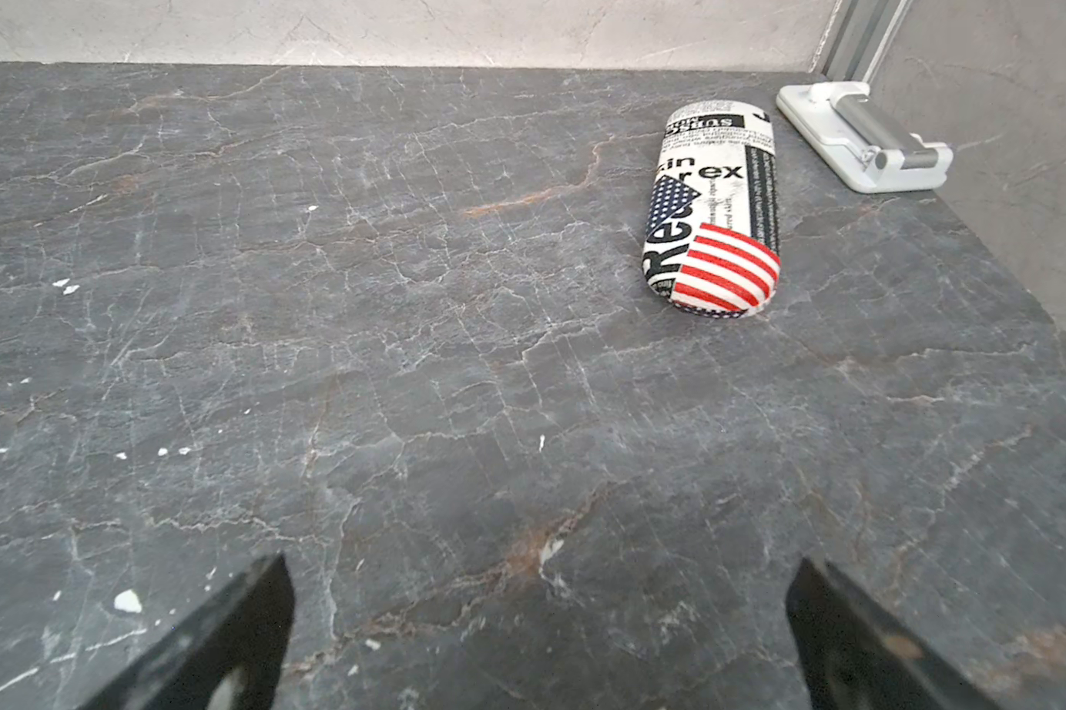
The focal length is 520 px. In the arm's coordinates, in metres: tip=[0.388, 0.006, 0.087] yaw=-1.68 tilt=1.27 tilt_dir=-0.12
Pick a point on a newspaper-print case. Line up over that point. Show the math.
Newspaper-print case: at (715, 208)
Spot straight below the gripper: (536, 680)
Gap right in the image: about 0.077 m
Gap up in the image: about 0.167 m
Image right, in the arm's axes = (cos(yaw), sin(yaw)) = (cos(-1.68), sin(-1.68)) = (-0.109, -0.994)
Image up, in the arm's axes = (-sin(yaw), cos(yaw)) = (0.994, -0.109)
Move = gap right * image right + gap up * image up = 0.077 * (-0.109, -0.994) + 0.167 * (0.994, -0.109) = (0.158, -0.095) m
Target = tip + move = (0.388, 0.006) + (0.158, -0.095) = (0.546, -0.089) m
Length of the move = sqrt(0.158^2 + (-0.095)^2) = 0.184 m
Lined up before moving (within 0.02 m)? 0.184 >= 0.02, so no
